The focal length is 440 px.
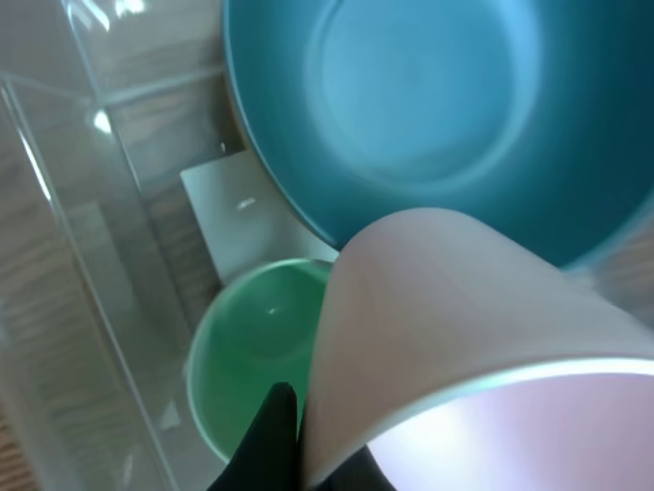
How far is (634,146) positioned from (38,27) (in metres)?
0.261

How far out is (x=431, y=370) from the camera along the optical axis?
0.066m

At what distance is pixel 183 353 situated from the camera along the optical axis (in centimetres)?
22.8

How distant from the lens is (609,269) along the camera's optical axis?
0.279m

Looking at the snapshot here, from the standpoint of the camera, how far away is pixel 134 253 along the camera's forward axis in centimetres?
21.7

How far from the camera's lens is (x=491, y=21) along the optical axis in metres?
0.213

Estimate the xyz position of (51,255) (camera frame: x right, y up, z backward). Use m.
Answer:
(-0.135, -0.005, -0.209)

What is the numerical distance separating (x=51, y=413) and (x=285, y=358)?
0.123 m

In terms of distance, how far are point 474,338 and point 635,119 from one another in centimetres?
16.4

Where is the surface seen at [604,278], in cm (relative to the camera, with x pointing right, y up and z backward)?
(17.1, -2.1, -27.8)

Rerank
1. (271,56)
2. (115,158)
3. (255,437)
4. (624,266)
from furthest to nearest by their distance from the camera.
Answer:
(624,266) > (115,158) > (271,56) > (255,437)

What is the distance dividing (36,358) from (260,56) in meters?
0.181

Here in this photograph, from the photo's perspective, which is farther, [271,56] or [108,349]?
[108,349]

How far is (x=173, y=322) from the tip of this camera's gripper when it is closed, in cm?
15.0

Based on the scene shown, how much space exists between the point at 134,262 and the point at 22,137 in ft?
0.254

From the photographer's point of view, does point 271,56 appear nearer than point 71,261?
Yes

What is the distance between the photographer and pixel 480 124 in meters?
0.219

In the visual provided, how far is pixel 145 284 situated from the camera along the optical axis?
0.722 ft

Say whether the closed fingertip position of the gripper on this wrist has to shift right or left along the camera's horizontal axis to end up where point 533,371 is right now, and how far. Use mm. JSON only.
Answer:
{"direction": "right", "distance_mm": 32}

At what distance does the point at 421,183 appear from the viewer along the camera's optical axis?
0.724 ft

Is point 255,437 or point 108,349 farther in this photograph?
point 108,349

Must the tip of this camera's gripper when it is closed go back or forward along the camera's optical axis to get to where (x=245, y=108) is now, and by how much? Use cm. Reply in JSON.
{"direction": "forward", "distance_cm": 5.6}

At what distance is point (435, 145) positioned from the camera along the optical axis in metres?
0.220

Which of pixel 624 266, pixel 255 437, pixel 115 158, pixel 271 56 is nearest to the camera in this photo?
pixel 255 437

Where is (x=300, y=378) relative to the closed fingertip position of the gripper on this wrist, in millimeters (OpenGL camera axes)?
(-9, -35, -136)

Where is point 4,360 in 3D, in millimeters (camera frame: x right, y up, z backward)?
(-159, -57, -210)

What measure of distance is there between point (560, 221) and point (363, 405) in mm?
145
